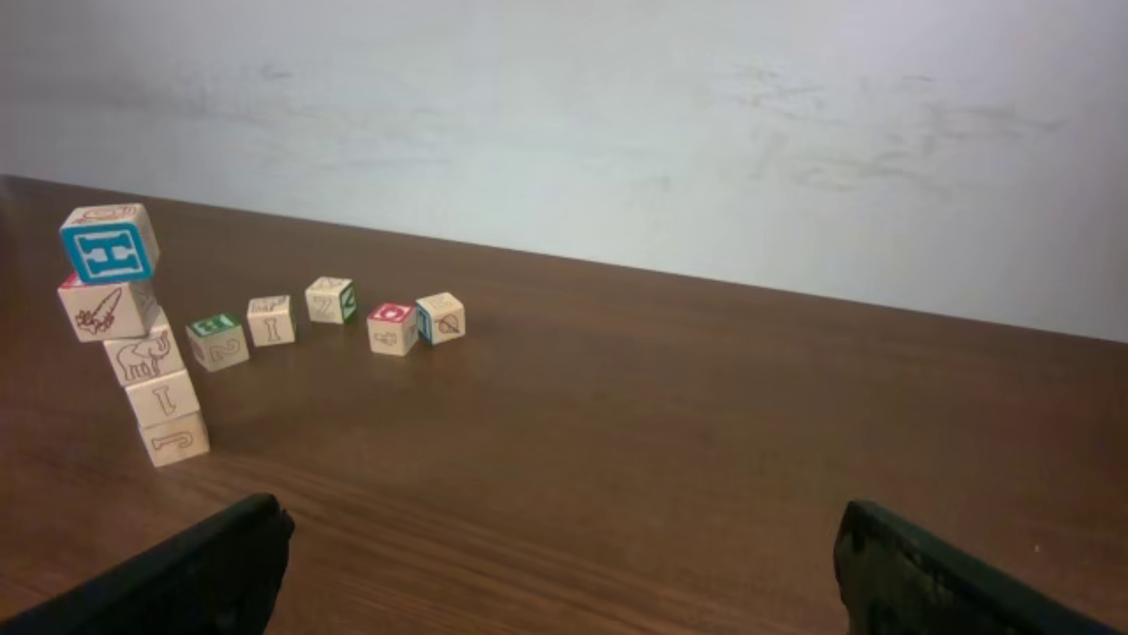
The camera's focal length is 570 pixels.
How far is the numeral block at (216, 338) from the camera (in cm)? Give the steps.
Actual size ≈ 3.9 cm
Edges: (210, 319), (226, 367)
Size in pixels = sqrt((226 - 210)^2 + (367 - 319)^2) = 51 px
Distance from the camera = focal length * actual size / size in pixels = 570 * 3.9 / 51 = 43.6 cm
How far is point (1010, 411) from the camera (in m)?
0.43
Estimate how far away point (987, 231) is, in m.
0.53
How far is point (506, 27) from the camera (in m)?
0.56
